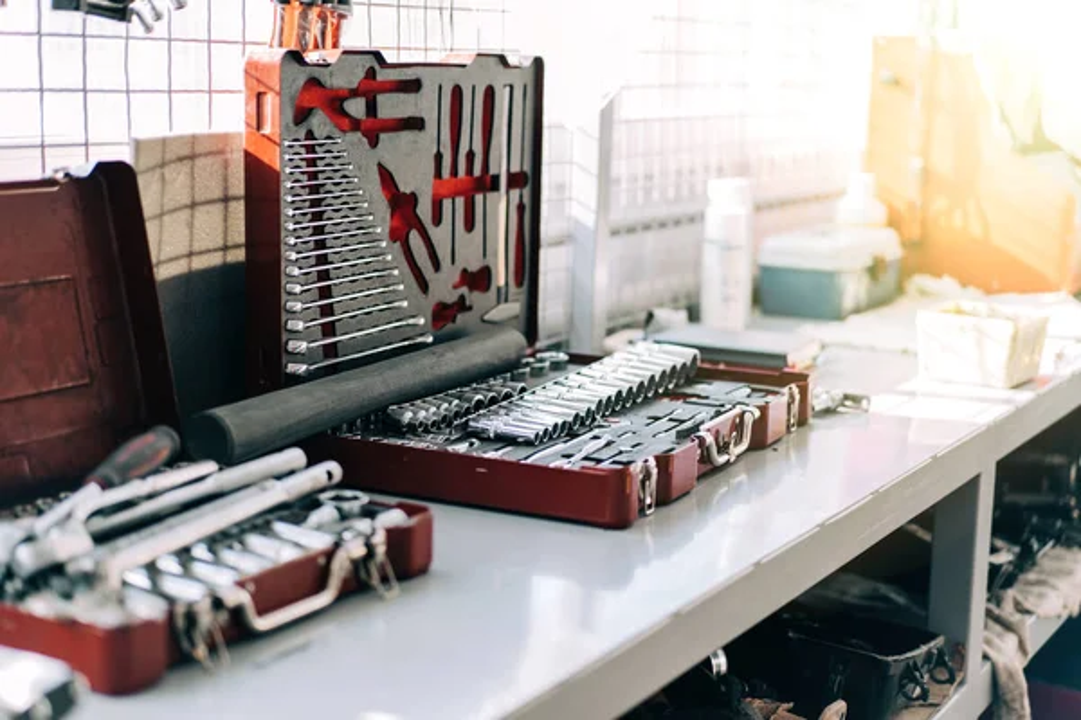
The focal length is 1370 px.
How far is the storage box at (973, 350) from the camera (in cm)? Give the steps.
Opposite edges: (915, 336), (1043, 350)
Actual span ~ 19.6 cm
Span in pixels = sqrt((1043 - 915)**2 + (350 - 336)**2) = 129 px
Depth = focal length * actual span / span in pixels = 1370 * 19.6 / 129 = 208.2 cm
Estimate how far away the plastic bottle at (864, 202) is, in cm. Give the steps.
Opposite edges: (861, 172), (861, 226)
Actual span ~ 11.6 cm
Span in pixels = 226 - 172 = 54 px
Depth = focal length * actual span / span in pixels = 1370 * 11.6 / 54 = 294.3 cm
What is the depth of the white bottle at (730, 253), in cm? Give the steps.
Opposite edges: (730, 178), (725, 329)
Actual span ~ 26.8 cm
Span in pixels = sqrt((730 - 725)**2 + (329 - 178)**2) = 151 px
Depth = focal length * actual span / span in pixels = 1370 * 26.8 / 151 = 243.2 cm
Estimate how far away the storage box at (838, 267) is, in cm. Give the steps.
Opposite edges: (757, 274), (900, 274)
Actual span ~ 27.9 cm
Span in pixels = 900 - 757 = 143 px
Depth = focal length * actual span / span in pixels = 1370 * 27.9 / 143 = 267.3 cm
